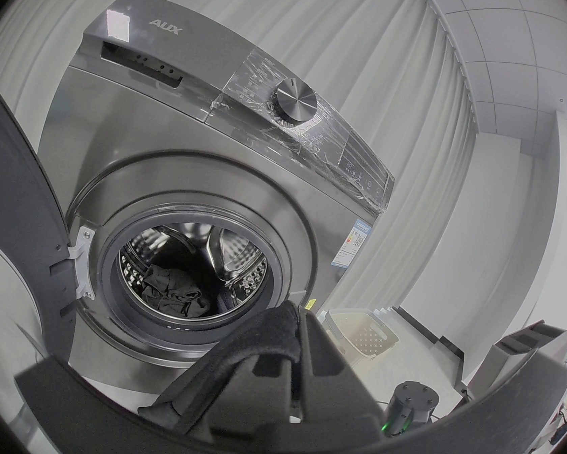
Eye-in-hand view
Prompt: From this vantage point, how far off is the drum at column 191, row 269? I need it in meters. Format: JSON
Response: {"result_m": 0.525}

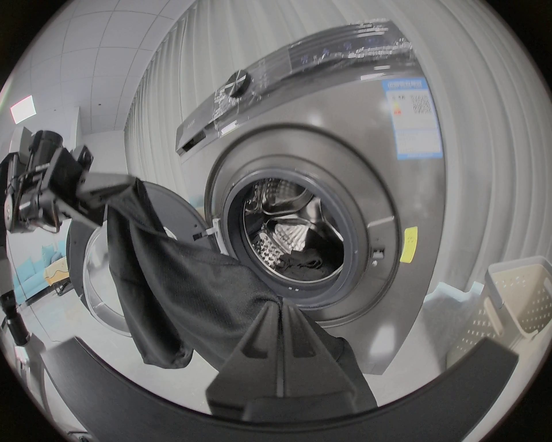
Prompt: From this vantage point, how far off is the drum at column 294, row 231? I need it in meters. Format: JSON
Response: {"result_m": 0.634}

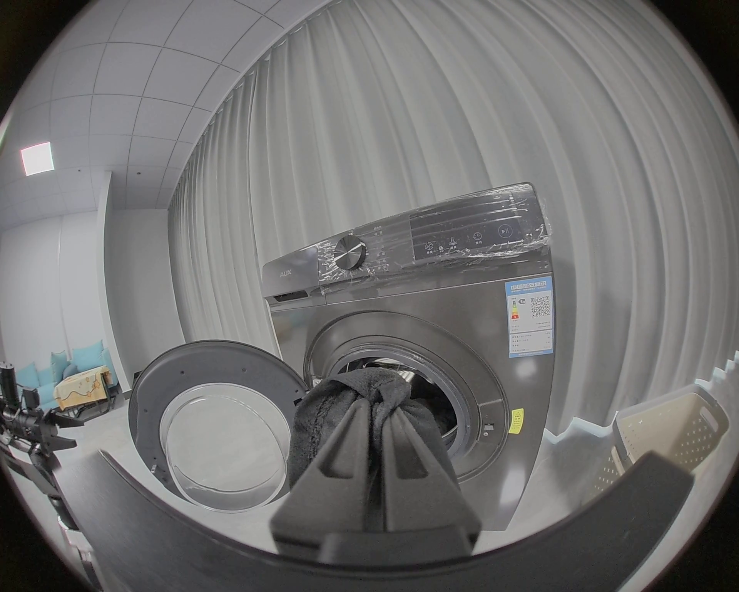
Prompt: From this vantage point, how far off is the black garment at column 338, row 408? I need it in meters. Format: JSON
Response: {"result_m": 0.089}

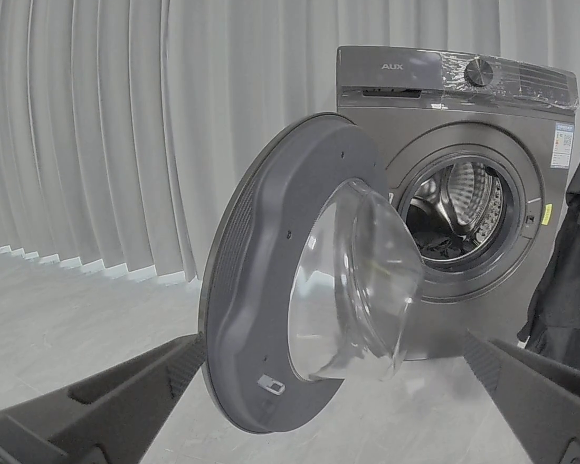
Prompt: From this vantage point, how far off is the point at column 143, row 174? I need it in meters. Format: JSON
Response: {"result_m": 1.096}

